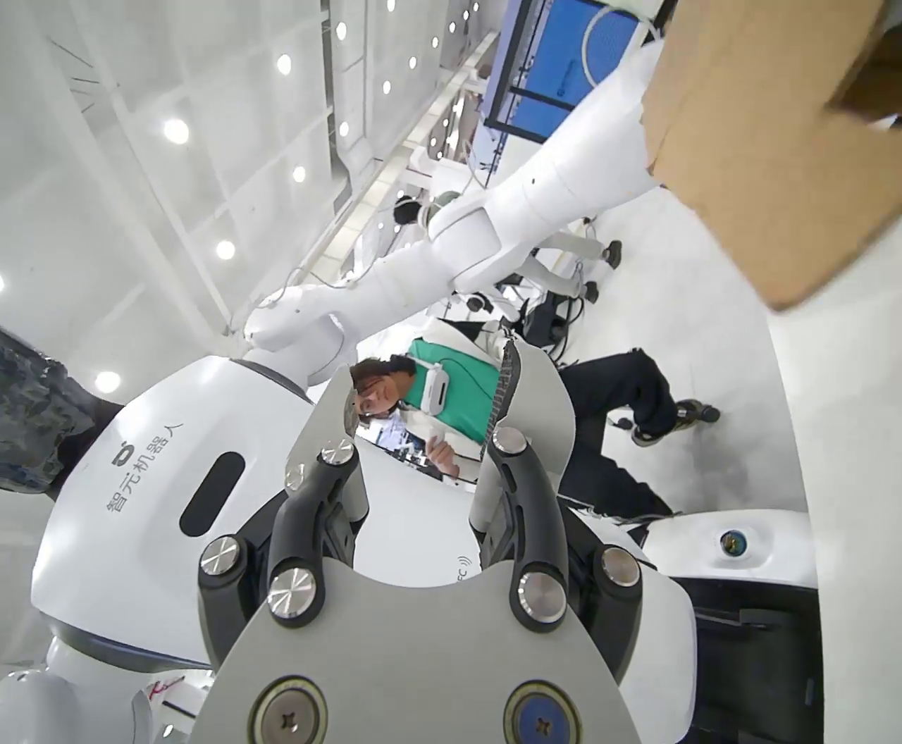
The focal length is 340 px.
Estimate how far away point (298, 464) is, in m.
0.09
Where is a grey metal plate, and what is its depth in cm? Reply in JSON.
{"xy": [386, 647], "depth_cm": 5.6}
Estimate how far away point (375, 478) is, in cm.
34.3
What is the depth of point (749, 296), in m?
1.06
